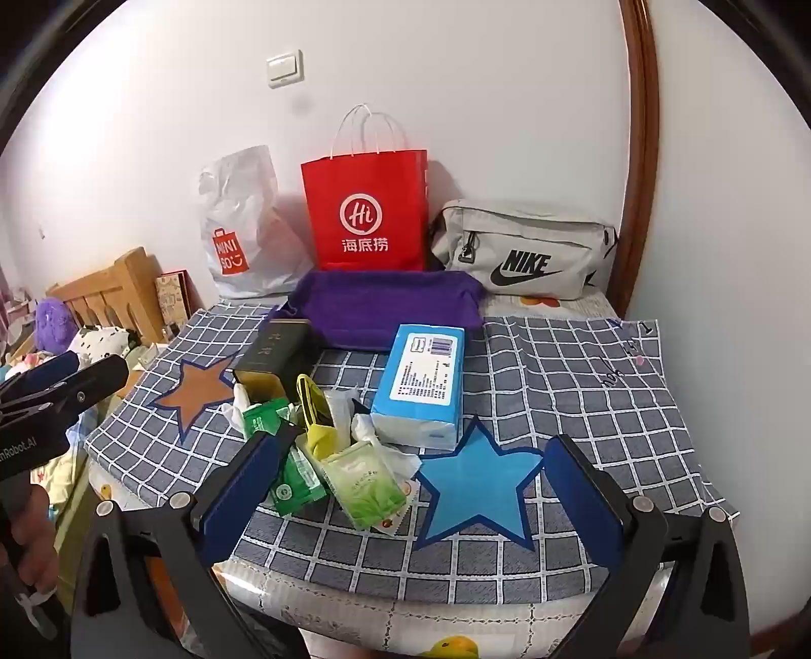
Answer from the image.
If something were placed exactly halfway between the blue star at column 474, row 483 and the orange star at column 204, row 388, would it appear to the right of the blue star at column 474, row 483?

no

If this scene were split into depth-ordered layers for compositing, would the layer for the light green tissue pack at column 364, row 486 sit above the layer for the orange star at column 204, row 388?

yes

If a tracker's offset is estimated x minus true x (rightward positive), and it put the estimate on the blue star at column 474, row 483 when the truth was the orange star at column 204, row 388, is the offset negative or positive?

positive

